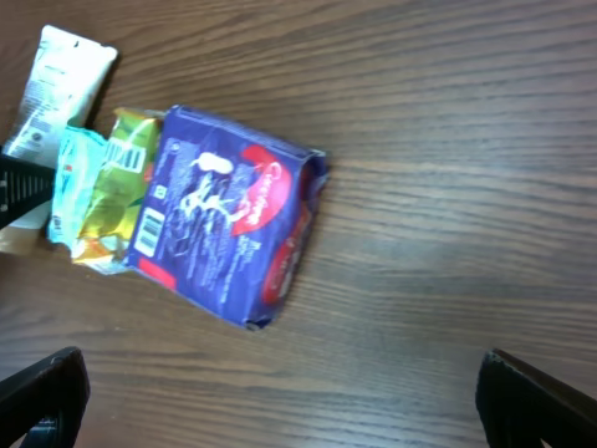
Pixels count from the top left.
In the frame, is the purple packet at (238,181) to the right or to the left of the white tube at (75,61)? Right
Gripper should approach the white tube at (75,61). Up or down in the image? Up
Against the white tube at (75,61), is the purple packet at (238,181) down or up in the picture? Down
